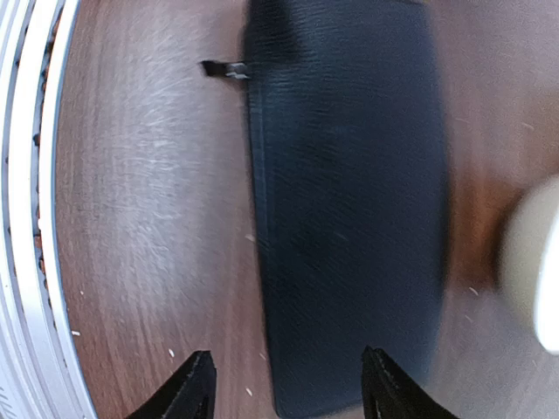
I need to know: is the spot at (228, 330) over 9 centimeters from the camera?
yes
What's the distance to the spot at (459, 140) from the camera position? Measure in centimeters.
Looks like 15.9 centimeters.
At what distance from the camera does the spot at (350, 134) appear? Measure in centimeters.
It's about 15.2 centimeters away.
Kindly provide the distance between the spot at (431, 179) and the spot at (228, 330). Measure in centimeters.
I'd say 14.8 centimeters.
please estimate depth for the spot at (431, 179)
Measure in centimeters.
Around 16.0 centimeters.
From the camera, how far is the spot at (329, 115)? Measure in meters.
0.149 meters from the camera.
